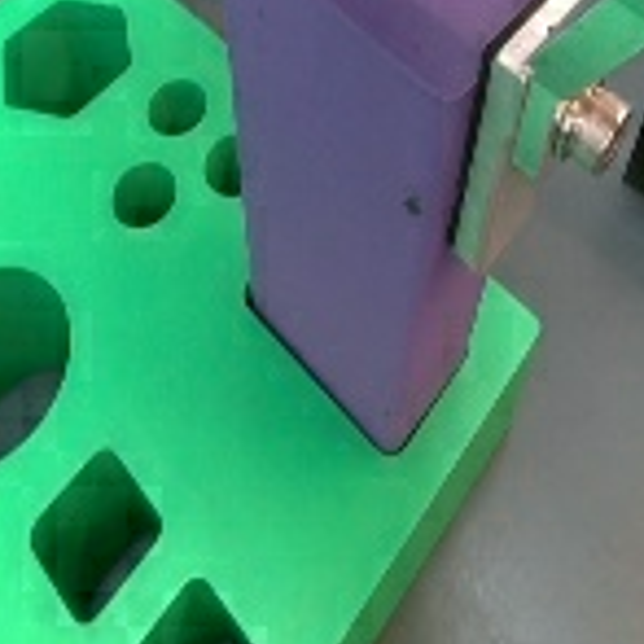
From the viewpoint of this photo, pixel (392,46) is 4 inches away.
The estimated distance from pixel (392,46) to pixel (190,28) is 7 inches.
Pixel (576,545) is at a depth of 9 inches.
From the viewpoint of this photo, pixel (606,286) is 10 inches away.
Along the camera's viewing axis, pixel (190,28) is 10 inches out.
